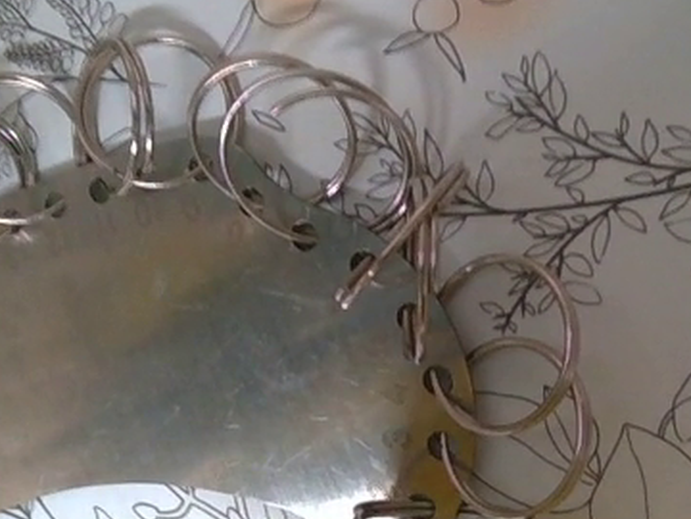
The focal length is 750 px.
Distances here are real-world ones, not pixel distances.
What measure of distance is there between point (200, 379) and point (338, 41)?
55mm

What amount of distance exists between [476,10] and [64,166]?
72mm

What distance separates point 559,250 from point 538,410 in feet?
0.069

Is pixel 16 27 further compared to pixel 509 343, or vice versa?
pixel 16 27

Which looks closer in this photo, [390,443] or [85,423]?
[390,443]

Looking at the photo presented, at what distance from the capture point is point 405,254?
0.338ft

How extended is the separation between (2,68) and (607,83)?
0.099 m

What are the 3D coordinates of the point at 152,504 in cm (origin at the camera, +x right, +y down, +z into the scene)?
(-3.2, 4.1, 12.3)

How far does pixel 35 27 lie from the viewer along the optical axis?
0.128 metres

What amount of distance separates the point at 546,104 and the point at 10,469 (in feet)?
0.365

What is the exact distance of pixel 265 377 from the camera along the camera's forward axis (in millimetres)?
112

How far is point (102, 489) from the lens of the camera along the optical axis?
0.419ft

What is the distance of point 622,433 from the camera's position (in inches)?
3.64

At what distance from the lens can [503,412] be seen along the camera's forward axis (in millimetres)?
99

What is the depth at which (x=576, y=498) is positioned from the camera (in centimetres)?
9.5

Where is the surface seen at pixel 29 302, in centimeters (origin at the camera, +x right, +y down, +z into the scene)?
(-5.4, 0.8, 13.1)

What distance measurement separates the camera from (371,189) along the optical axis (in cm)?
10.5

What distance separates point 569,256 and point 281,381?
0.149 ft

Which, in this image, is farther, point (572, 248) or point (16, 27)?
point (16, 27)

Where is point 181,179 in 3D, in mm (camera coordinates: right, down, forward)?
(-25, -12, 117)

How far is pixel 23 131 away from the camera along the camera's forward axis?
0.427 ft
